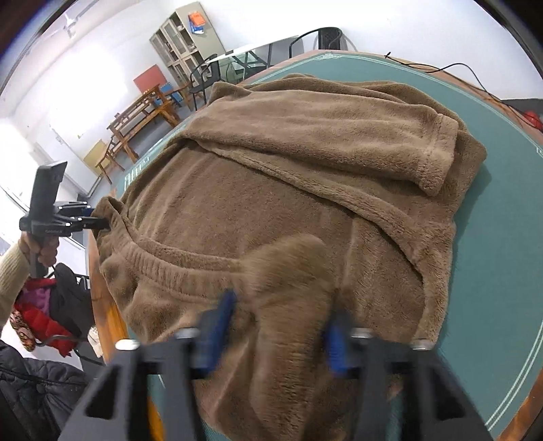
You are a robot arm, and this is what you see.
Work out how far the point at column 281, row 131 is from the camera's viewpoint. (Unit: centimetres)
Looks like 20.9 centimetres.
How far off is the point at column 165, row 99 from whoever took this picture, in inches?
About 84.7 inches.
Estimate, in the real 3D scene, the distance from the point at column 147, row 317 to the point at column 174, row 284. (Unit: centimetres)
I'd say 4.7 centimetres.
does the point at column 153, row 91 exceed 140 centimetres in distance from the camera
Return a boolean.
true
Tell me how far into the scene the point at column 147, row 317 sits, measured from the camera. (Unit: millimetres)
Roughly 164 millimetres.
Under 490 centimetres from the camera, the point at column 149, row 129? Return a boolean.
true
